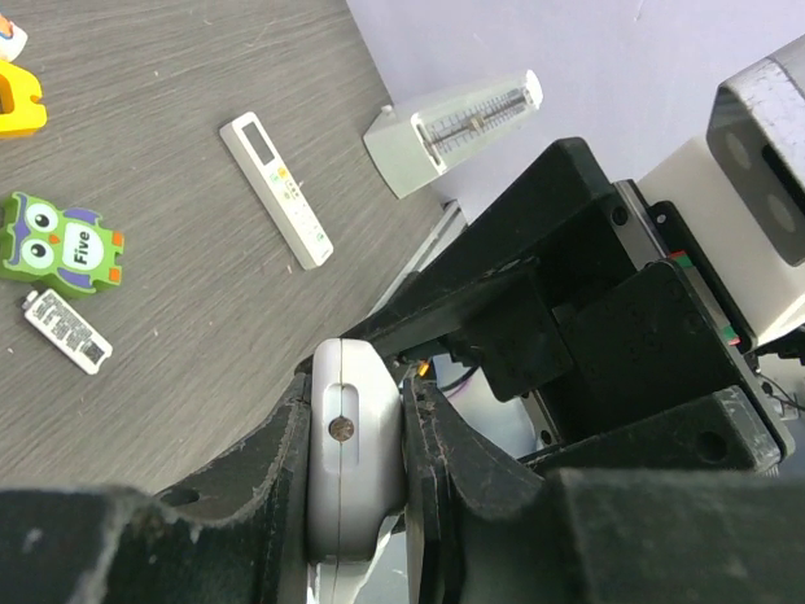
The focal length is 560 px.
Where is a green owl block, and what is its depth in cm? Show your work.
Location: (60, 252)
Edge pixels: (49, 287), (70, 209)
Span in the image = √((70 - 49)² + (287 - 209)²) = 81 px
Real span ≈ 5.0 cm
Depth = focal length · real span / span in the image = 560 · 5.0 / 81 = 34.6 cm
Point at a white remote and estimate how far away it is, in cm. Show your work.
Location: (243, 132)
Edge pixels: (234, 119), (321, 264)
Span in the image = √((321 - 234)² + (264 - 119)²) = 169 px
Real span ≈ 14.9 cm
Depth = focal length · real span / span in the image = 560 · 14.9 / 169 = 49.4 cm
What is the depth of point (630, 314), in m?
0.17
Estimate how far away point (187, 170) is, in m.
0.45
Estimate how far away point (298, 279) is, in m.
0.53
